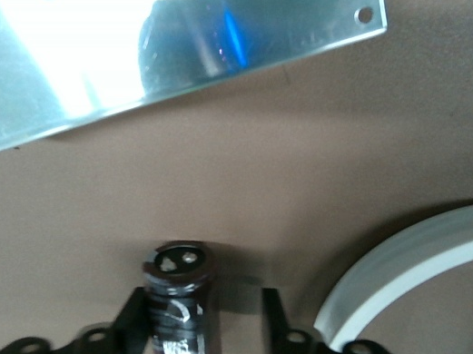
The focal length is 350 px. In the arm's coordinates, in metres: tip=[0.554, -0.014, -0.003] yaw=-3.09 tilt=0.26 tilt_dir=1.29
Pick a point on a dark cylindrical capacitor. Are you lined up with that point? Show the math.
Dark cylindrical capacitor: at (182, 327)
Going straight down, the gripper lands at: (205, 318)
Offset right in the picture ≈ -0.005 m
Offset up in the picture ≈ 0.017 m (as if seen from straight overhead; perspective puts the point's pixel below the landing spot)
Picture right, in the arm's axes = (cos(yaw), sin(yaw)) = (cos(-3.09), sin(-3.09)) = (-0.999, -0.052)
Picture up, in the arm's axes = (-sin(yaw), cos(yaw)) = (0.052, -0.999)
Move = offset right × picture right + offset up × picture up = -0.005 × (-0.999, -0.052) + 0.017 × (0.052, -0.999) = (0.006, -0.017) m
New position = tip + move = (0.554, -0.014) + (0.006, -0.017) = (0.560, -0.031) m
Distance to move = √(0.006² + (-0.017)²) = 0.018 m
Lined up (within 0.02 m)? 0.018 < 0.02, so yes
